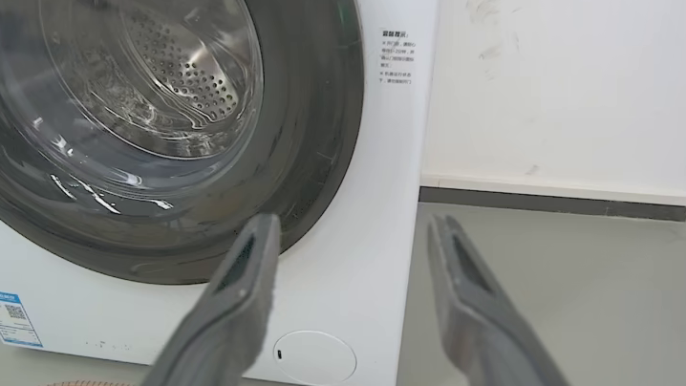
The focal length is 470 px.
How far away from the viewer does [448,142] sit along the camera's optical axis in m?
1.079

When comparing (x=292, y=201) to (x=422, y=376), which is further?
(x=422, y=376)

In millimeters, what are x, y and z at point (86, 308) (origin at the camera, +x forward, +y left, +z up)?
(647, 355, -159)

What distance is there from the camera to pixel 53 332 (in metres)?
0.685

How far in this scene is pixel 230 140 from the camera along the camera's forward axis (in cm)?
53.3

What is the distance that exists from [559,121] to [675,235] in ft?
1.225

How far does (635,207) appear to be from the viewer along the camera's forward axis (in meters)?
1.091

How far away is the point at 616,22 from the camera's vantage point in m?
0.915

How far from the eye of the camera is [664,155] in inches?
40.61

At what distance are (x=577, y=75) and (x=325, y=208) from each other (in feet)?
2.489

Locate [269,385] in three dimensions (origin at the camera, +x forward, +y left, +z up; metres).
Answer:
(0.701, 0.111, -0.287)

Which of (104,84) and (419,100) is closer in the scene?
(419,100)

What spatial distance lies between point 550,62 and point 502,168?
251 millimetres

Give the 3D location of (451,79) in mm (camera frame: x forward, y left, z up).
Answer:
(1010, -227, 241)

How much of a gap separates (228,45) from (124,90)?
0.475 feet

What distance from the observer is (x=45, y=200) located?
0.531 metres

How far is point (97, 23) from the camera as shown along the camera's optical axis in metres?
0.499

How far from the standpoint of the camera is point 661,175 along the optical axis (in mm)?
1054

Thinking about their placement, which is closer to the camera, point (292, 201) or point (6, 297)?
point (292, 201)

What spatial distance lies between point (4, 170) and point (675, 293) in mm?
1095

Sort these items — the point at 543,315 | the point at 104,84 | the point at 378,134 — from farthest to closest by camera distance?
the point at 543,315
the point at 104,84
the point at 378,134

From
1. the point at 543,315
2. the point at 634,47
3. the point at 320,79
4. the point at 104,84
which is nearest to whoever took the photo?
the point at 320,79

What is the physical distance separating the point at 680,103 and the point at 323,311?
88.9 centimetres
